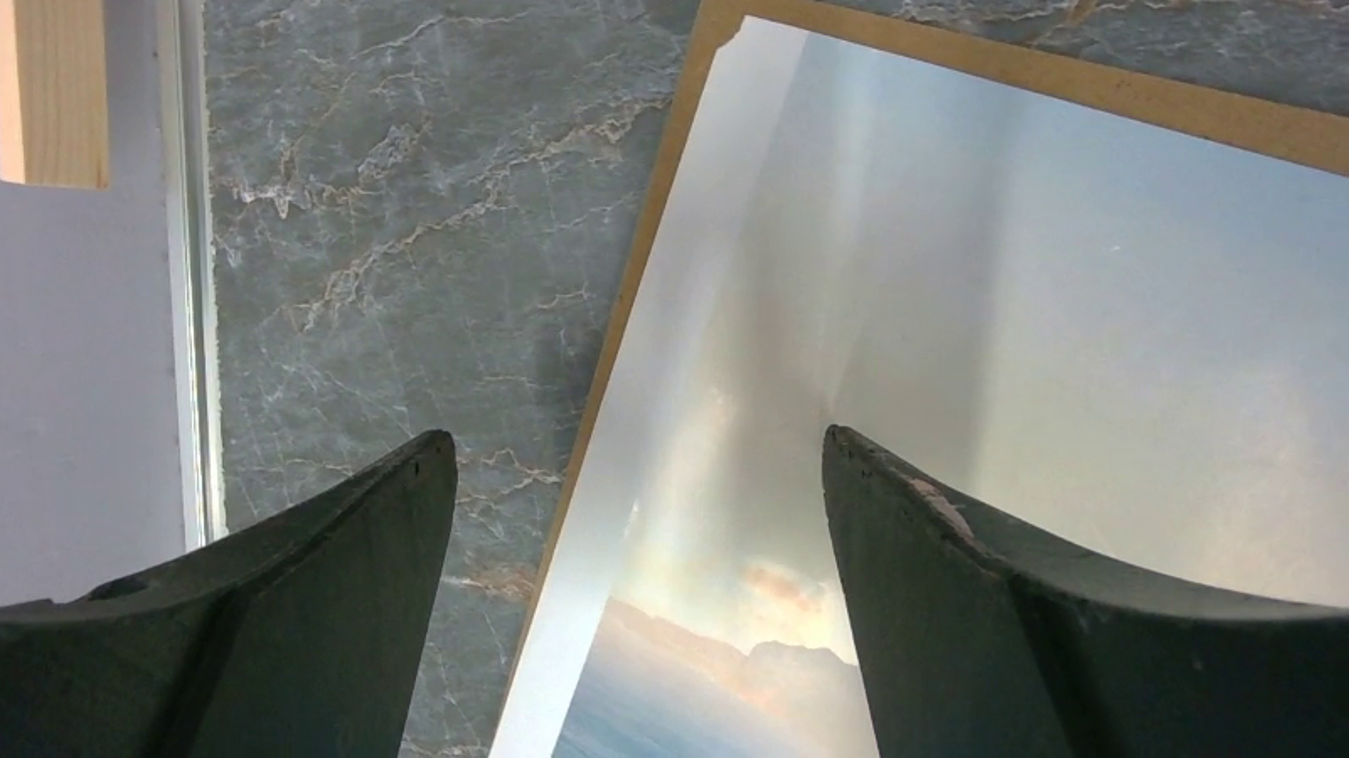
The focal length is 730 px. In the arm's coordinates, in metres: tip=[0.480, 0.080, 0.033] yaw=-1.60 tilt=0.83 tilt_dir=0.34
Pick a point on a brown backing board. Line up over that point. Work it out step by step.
Brown backing board: pixel (1302, 135)
Where the gripper would land: (670, 426)
Gap right in the image ≈ 0.112 m
Gap up in the image ≈ 0.057 m
Image right, in the arm's axes = (cos(yaw), sin(yaw)) = (cos(-1.60), sin(-1.60)) = (-0.029, -1.000)
Image up, in the arm's axes = (-sin(yaw), cos(yaw)) = (1.000, -0.029)
Move = gap right × image right + gap up × image up = 0.112 × (-0.029, -1.000) + 0.057 × (1.000, -0.029) = (0.054, -0.114) m
Goal = tip + move = (0.480, 0.080) + (0.054, -0.114) = (0.534, -0.034) m
Distance to move = √(0.054² + (-0.114)²) = 0.126 m
Lined up already (within 0.02 m)? 0.126 ≥ 0.02, so no
